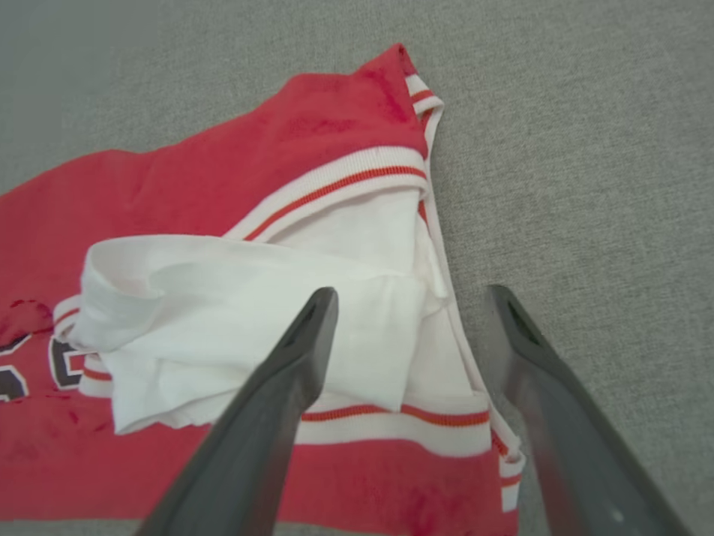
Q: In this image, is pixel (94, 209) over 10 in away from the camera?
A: no
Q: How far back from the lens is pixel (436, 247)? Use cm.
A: approximately 12.9 cm
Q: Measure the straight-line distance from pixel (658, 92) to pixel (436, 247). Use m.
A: approximately 0.110 m
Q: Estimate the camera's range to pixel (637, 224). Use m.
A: approximately 0.122 m
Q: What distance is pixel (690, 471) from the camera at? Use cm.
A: approximately 10.4 cm
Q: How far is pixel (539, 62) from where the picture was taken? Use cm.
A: approximately 14.9 cm
